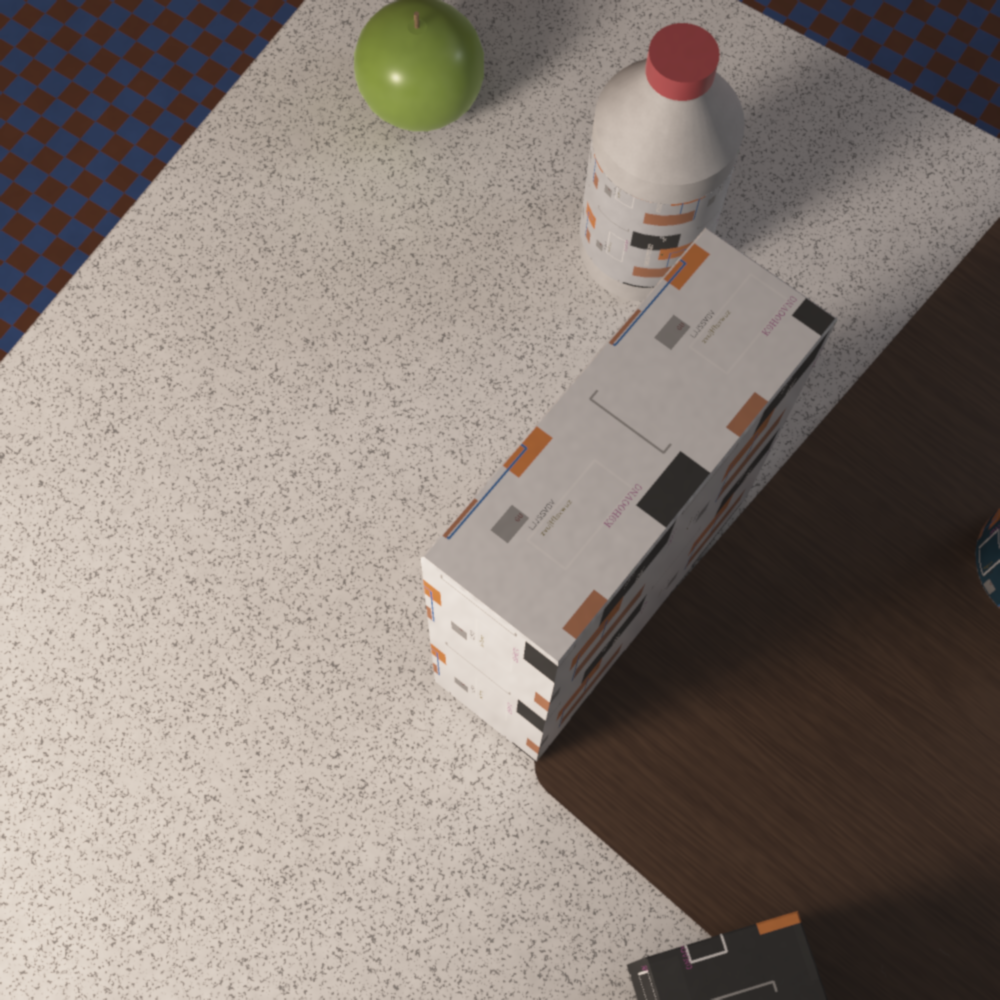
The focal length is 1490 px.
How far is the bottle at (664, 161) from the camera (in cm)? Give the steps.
Real size ≈ 6.5 cm
Edges: (590, 151), (732, 172)
Size in pixels = sqrt((732 - 590)^2 + (172 - 151)^2) = 144 px
Distance = focal length * real size / size in pixels = 1490 * 6.5 / 144 = 67.3 cm
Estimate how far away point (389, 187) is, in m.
0.786
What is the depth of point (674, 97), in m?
0.630
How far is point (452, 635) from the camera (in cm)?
58.1
